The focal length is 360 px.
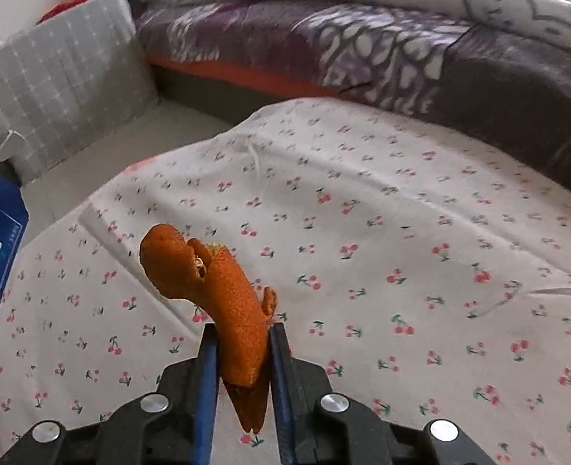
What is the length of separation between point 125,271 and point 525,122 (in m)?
0.468

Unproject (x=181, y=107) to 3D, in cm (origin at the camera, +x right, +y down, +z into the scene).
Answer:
(-38.0, -47.4, 123.7)

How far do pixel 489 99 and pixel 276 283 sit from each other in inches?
13.52

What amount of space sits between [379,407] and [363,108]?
1.254 feet

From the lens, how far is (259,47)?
0.657 metres

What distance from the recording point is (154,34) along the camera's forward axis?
1011 mm

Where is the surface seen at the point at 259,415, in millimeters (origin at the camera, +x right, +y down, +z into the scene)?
(-7, 56, 100)

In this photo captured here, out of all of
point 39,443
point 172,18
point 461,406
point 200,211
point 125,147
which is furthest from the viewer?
point 125,147

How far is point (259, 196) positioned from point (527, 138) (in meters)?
0.327

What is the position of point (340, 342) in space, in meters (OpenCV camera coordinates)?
(0.038, 0.073, 0.229)

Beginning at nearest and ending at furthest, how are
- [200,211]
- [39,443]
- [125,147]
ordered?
1. [39,443]
2. [200,211]
3. [125,147]

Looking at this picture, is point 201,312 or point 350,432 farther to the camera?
point 201,312

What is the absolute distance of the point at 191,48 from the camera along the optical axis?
0.873 metres

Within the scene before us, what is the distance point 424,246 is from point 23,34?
1311 millimetres

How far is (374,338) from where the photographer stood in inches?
8.93

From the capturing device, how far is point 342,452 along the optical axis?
0.062m

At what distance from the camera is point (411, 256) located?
265mm

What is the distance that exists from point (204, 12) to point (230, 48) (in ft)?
0.895

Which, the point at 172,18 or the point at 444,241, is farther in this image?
the point at 172,18

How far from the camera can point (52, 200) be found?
0.955 meters

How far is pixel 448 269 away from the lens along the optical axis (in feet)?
0.821

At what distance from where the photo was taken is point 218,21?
0.761 meters

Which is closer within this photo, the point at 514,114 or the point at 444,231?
the point at 444,231
